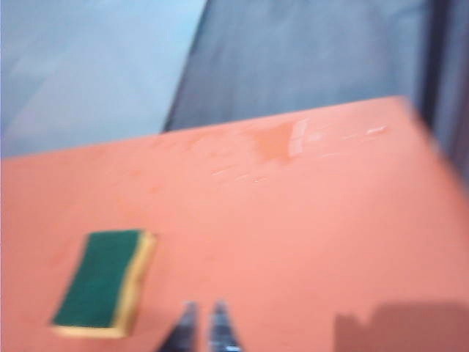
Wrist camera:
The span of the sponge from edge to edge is 70 mm.
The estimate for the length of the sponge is 107 mm.
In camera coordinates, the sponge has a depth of 316 mm.
